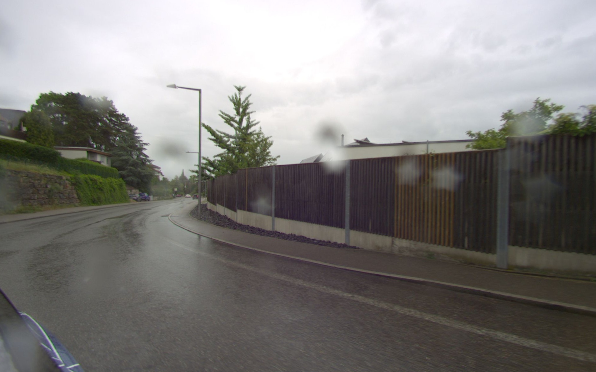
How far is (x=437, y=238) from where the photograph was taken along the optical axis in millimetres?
6822

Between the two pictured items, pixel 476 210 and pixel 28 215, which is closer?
pixel 476 210

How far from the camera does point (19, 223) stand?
17769 mm

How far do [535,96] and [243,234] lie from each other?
1001 centimetres

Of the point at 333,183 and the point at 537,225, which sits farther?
the point at 333,183

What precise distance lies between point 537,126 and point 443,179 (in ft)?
8.08

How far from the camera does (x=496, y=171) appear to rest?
5.91 metres

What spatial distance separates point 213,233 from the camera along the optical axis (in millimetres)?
13172

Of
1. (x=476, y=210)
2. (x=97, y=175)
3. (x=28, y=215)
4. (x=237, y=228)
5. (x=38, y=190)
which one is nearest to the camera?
(x=476, y=210)

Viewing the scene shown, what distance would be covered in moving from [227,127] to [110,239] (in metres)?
16.1

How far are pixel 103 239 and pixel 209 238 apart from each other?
150 inches

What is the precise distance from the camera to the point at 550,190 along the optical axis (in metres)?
5.38

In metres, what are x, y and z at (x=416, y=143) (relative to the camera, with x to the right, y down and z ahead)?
(6.76, -2.23, 17.00)

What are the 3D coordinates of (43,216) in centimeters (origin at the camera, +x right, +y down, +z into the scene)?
(-1888, 231, 2338)

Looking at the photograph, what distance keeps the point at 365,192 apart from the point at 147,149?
70927 mm

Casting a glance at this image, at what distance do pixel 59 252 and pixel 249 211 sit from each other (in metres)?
7.13

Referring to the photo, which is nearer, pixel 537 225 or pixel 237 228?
pixel 537 225

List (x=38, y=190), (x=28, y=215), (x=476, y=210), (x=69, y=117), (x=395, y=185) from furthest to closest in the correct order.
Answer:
(x=69, y=117) → (x=38, y=190) → (x=28, y=215) → (x=395, y=185) → (x=476, y=210)

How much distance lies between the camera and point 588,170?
5074mm

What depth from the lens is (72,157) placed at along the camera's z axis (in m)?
54.6

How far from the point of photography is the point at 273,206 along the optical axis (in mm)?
12119

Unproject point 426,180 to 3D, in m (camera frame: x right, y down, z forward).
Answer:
(3.02, -0.10, 7.03)

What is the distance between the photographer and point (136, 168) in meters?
65.6
